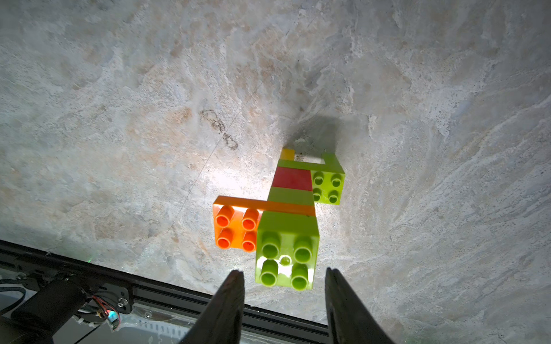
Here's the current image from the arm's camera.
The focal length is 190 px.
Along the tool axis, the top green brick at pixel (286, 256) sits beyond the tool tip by 1.3 centimetres.
